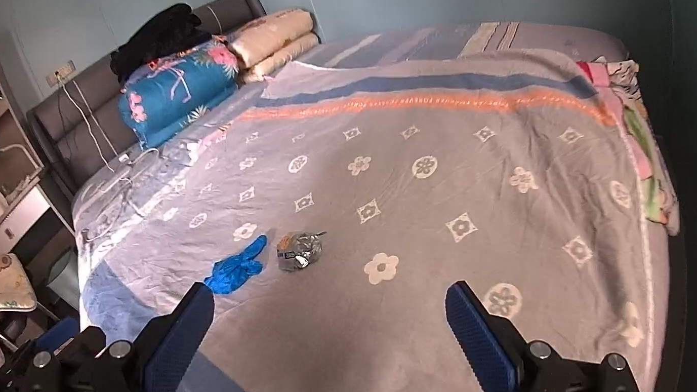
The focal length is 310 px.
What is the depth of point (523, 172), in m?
0.387
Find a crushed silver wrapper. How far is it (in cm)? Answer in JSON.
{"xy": [300, 250], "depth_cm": 41.7}
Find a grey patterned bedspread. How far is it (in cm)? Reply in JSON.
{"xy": [430, 224], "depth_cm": 40.6}
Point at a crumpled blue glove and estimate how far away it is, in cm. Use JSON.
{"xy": [237, 267], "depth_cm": 45.7}
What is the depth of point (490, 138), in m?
0.465
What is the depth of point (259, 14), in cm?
206.7
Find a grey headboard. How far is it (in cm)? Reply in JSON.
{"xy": [104, 90], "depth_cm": 143.8}
